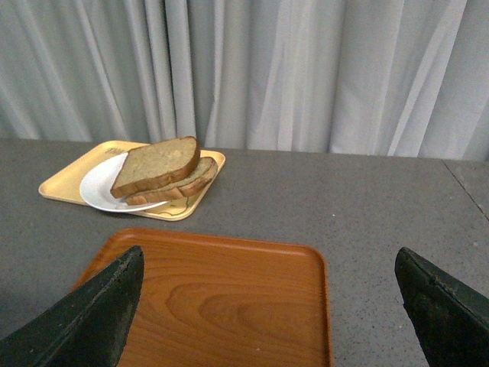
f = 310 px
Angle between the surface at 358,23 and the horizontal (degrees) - 86 deg
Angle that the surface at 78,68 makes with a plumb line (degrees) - 2 deg
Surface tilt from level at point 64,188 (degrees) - 2 deg
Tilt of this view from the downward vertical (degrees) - 57 deg
